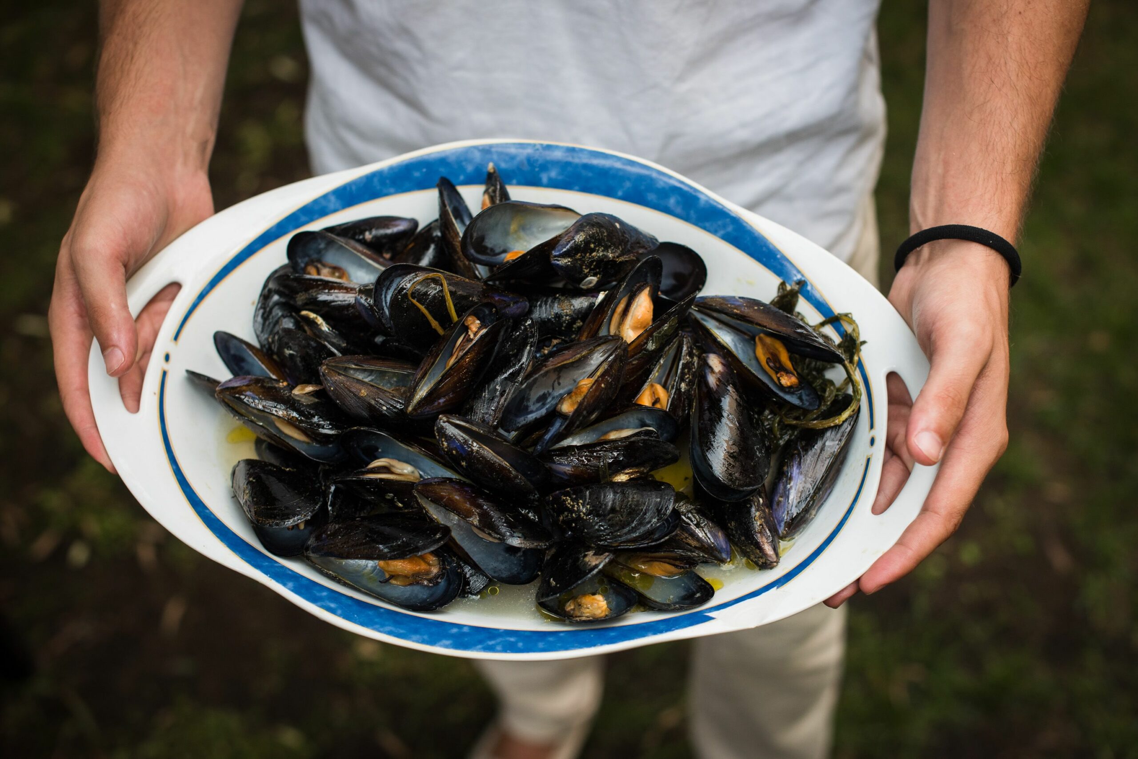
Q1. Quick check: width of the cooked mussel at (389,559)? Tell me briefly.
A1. The cooked mussel at (389,559) measures 3.9cm across.

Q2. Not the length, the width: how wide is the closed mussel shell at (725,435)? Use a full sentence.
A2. The estimated width of the closed mussel shell at (725,435) is 3.5cm.

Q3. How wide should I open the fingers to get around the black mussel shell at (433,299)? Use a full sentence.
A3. To grasp the black mussel shell at (433,299), the gripper must open about 3.7cm.

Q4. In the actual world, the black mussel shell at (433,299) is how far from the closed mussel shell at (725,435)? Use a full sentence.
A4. The straight-line distance between the black mussel shell at (433,299) and the closed mussel shell at (725,435) is 15.8cm.

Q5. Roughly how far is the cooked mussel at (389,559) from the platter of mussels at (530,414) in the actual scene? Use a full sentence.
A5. The actual distance between the cooked mussel at (389,559) and the platter of mussels at (530,414) is close to 9.5cm.

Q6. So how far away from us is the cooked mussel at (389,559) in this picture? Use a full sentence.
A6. Along the camera's viewing axis, the cooked mussel at (389,559) is 45.6cm out.

